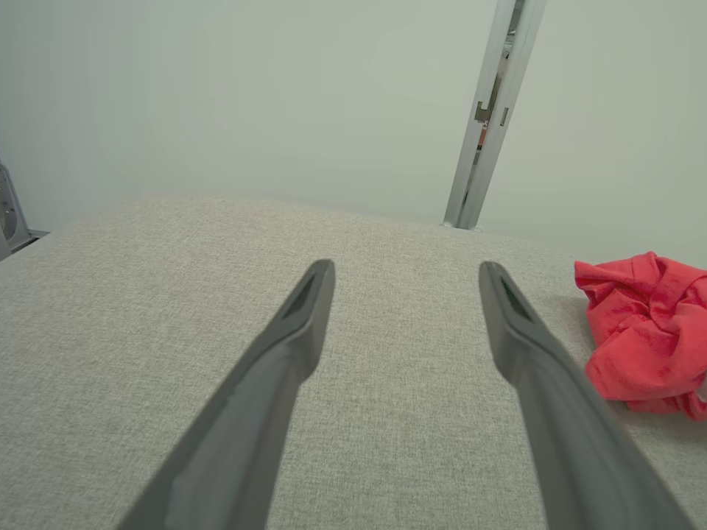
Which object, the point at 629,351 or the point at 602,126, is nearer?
the point at 629,351

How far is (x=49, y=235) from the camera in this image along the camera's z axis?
380mm

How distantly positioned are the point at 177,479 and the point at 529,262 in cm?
41.9

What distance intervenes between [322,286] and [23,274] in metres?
0.345

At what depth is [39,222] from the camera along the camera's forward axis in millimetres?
900

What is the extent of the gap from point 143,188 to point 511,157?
789 millimetres

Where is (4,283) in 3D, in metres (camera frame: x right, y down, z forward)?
(-0.278, 0.014, 0.304)

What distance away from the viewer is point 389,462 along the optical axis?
0.653 ft

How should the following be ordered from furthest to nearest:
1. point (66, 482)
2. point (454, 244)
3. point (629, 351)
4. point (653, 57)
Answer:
point (653, 57)
point (454, 244)
point (629, 351)
point (66, 482)

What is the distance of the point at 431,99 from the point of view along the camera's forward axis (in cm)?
66.6

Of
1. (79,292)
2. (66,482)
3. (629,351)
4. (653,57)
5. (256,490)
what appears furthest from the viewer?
(653,57)

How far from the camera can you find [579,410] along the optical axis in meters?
0.059

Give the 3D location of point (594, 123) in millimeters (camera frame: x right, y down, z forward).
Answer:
(474, -280, 648)

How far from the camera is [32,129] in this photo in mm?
780

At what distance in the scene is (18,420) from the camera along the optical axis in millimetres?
206

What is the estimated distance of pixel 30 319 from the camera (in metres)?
0.268

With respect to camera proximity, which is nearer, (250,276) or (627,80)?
(250,276)

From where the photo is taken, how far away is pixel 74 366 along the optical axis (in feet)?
0.778

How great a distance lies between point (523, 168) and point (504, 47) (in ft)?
0.766

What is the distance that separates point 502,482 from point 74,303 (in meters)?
0.317

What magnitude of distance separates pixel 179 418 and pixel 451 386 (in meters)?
0.166

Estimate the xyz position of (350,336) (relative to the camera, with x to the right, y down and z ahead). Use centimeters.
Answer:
(-0.2, 5.3, 27.2)
